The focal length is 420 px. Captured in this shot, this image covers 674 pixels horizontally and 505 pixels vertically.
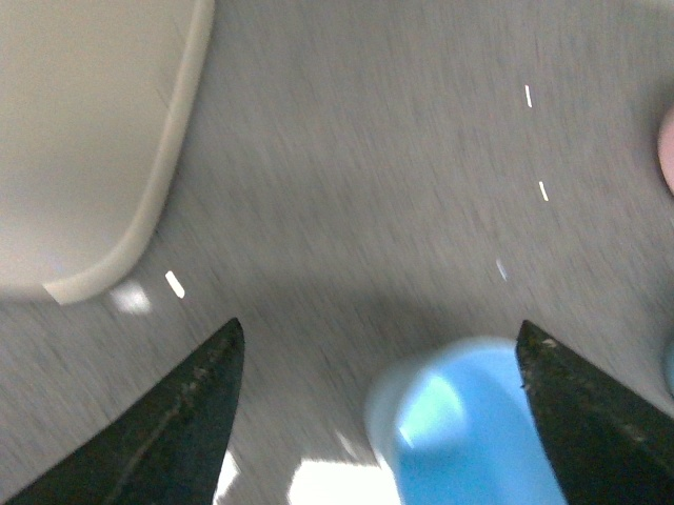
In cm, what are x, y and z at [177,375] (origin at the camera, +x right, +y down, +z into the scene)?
(-3.0, 2.2, 7.9)

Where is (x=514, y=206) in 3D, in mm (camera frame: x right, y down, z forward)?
(112, -33, 263)

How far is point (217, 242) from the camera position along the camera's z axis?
223mm

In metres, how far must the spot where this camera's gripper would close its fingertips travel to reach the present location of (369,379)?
0.130

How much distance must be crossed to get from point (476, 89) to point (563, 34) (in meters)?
0.091

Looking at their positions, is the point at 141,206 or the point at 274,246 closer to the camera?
the point at 141,206

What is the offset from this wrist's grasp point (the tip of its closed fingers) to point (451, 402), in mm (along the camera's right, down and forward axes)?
(48, 50, 106)

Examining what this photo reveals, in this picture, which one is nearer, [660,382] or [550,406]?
[550,406]

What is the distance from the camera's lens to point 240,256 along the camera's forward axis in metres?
0.224

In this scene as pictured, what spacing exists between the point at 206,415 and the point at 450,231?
0.199 meters

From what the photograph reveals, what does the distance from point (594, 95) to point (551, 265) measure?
0.134 metres

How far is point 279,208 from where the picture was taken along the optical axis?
23.3cm

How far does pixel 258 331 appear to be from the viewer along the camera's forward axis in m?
0.218

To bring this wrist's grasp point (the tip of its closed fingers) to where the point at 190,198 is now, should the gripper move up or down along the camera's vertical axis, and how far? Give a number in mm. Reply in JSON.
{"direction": "up", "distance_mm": 54}

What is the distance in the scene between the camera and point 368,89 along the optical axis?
0.847ft

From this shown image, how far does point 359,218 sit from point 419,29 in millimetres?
138

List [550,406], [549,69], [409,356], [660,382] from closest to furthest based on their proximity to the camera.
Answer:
[550,406] → [409,356] → [660,382] → [549,69]

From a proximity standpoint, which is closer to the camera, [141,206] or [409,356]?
[141,206]

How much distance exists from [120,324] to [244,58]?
16.4 cm

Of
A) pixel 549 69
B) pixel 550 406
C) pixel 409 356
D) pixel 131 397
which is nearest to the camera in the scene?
pixel 550 406

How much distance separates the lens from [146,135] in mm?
200

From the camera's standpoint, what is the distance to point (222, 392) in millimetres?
88

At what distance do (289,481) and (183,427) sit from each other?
159mm

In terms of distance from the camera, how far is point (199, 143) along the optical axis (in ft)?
0.757

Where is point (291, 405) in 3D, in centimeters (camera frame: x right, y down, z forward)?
(-2.3, 7.5, 21.4)

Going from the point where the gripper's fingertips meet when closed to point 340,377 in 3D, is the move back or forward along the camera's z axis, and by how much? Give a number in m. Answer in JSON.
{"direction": "forward", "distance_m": 0.120}

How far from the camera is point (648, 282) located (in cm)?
27.2
